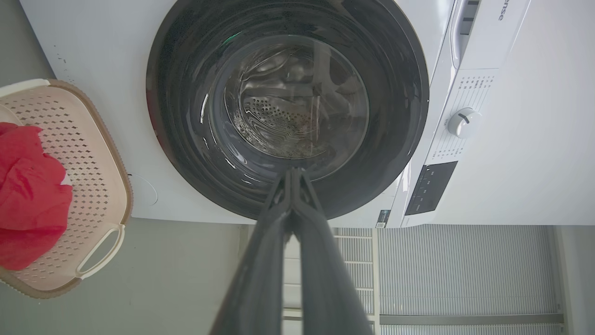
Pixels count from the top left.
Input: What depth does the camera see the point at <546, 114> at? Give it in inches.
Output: approx. 17.2 inches
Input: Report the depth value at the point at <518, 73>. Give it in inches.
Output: approx. 15.5 inches
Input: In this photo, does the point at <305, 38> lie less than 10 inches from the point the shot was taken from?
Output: nope
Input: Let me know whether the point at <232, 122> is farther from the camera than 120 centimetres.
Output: nope
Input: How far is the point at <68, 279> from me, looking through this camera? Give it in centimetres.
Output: approx. 34.6 centimetres
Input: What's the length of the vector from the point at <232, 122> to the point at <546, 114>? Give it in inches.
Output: approx. 25.9 inches
